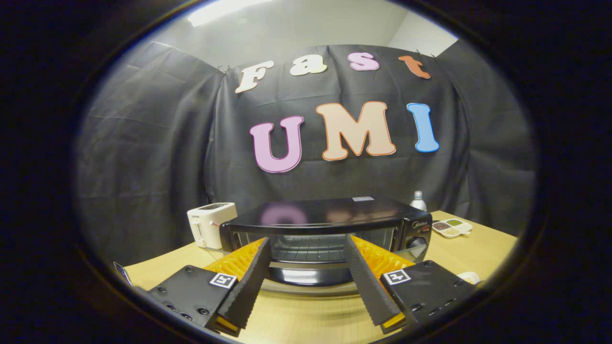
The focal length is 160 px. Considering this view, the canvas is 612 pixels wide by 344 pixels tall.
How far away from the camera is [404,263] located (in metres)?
0.08

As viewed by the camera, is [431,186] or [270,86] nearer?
[431,186]

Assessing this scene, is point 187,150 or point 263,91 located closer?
point 187,150

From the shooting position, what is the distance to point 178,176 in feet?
2.07

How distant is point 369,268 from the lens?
0.08m

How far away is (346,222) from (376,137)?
1.917 feet

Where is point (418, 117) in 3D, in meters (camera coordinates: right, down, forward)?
(0.557, -0.359, 0.602)

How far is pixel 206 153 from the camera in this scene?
31.65 inches

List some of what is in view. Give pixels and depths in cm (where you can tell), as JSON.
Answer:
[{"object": "white pop-up toaster", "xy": [210, 224], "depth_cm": 37.1}, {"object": "small white dish", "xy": [469, 277]}, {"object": "toaster oven", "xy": [325, 224], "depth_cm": 21.2}, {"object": "wooden table", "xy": [478, 253]}, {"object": "white tray", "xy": [452, 227]}, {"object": "small bottle", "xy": [418, 200], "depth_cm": 39.2}]

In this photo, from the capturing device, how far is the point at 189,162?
2.300 ft

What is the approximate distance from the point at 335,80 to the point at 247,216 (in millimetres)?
844

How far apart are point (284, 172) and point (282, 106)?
15.66 inches

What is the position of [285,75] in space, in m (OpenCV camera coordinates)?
(-0.148, -0.717, 0.745)

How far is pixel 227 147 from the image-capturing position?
2.585 feet

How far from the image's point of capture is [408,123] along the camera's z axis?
0.62 m

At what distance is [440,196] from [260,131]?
1.03 m

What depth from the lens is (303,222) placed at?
226mm
